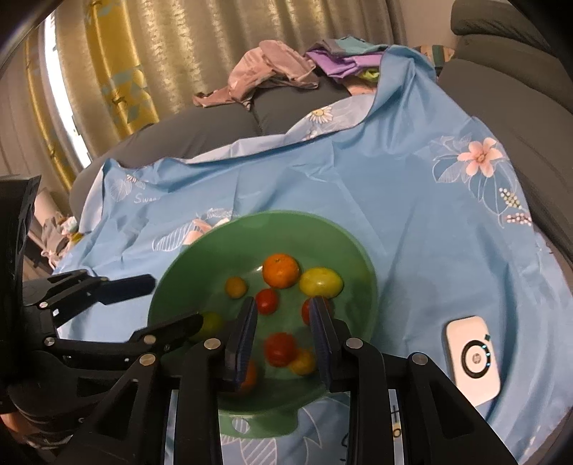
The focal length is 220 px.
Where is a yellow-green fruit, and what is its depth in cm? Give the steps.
Position in the image: (317, 281)
Endpoints: (299, 280), (343, 284)
Apparent size = sqrt((343 - 299)^2 + (284 - 280)^2) = 44 px
Actual size ≈ 4.6 cm
Distance from the camera = focal length * actual size / apparent size = 220 * 4.6 / 44 = 23.0 cm
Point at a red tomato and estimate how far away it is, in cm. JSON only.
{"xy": [279, 344], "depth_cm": 16.8}
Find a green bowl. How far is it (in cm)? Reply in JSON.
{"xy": [235, 249], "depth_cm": 26.0}
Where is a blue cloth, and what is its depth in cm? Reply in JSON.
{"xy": [446, 234], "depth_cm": 26.5}
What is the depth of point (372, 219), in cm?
31.3
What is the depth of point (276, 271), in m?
0.241
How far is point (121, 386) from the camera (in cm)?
4.6
